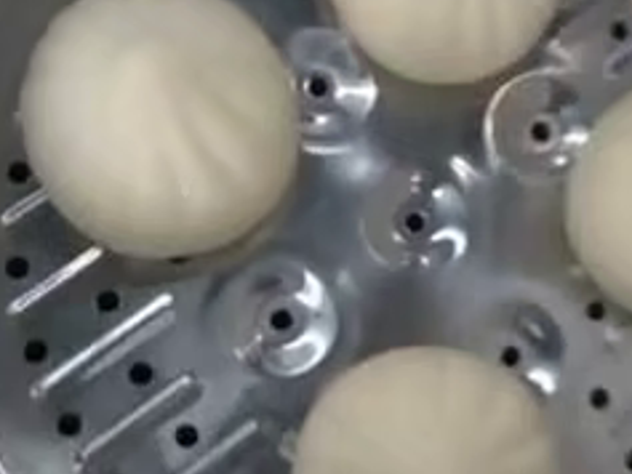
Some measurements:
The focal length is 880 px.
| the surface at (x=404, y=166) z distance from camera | 28 centimetres |
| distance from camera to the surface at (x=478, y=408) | 22 centimetres |
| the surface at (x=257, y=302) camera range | 27 centimetres |
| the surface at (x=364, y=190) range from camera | 28 centimetres |
